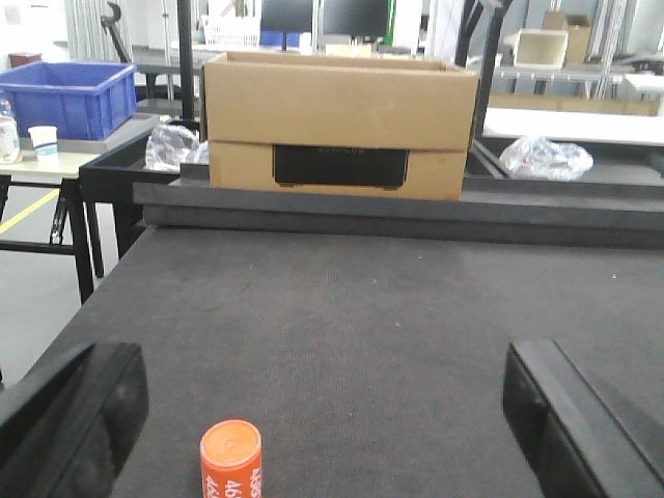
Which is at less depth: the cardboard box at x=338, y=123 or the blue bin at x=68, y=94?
The cardboard box is closest.
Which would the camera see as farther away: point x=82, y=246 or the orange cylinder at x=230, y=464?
Point x=82, y=246 is farther.
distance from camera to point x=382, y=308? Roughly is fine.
Looks like 70cm.
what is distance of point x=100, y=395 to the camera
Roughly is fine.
Around 9cm.
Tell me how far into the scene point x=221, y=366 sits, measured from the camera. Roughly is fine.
Roughly 58cm.
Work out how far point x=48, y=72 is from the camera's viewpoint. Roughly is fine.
Maybe 187cm.
